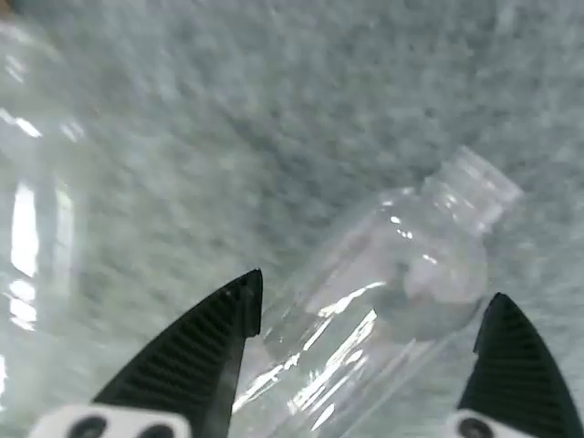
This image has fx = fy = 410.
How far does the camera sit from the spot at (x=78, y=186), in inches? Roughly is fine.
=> 5
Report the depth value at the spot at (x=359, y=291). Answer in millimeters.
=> 130
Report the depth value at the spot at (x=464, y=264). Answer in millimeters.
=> 127
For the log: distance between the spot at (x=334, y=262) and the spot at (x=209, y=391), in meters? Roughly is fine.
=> 0.06
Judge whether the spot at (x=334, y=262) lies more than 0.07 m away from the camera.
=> yes
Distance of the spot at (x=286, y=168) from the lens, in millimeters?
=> 122
